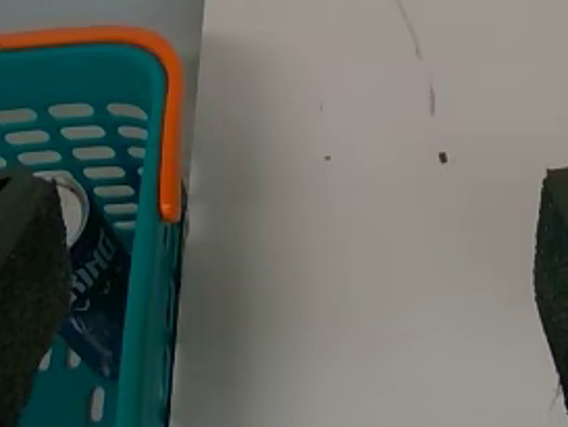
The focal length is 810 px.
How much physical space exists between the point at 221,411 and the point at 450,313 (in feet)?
0.35

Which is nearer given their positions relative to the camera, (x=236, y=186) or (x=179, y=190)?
(x=179, y=190)

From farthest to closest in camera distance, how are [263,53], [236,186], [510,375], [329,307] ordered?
[263,53] > [236,186] > [329,307] > [510,375]

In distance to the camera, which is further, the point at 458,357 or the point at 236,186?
the point at 236,186

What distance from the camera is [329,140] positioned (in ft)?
1.37

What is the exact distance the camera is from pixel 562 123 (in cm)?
39.9

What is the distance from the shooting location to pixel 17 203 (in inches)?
4.41

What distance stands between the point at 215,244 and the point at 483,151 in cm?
14.0

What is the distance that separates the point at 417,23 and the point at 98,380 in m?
0.29

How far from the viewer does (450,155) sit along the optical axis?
402 mm

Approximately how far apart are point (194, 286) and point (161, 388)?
0.06 metres

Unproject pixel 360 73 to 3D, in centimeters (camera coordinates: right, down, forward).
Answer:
(4.2, -7.6, 43.4)

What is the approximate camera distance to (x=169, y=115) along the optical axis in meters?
0.36

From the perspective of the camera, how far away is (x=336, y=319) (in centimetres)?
37.1

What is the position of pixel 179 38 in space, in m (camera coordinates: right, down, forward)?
(-0.082, -0.139, 0.643)

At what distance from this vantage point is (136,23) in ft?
2.07

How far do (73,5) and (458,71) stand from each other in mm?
329

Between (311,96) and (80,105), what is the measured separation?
129mm

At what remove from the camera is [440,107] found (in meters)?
0.42

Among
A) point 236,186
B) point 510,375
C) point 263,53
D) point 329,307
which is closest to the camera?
point 510,375

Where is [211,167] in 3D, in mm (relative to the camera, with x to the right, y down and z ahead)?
(-37, -24, 421)

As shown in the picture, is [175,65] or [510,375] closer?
[510,375]

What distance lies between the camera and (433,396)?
34.8 cm
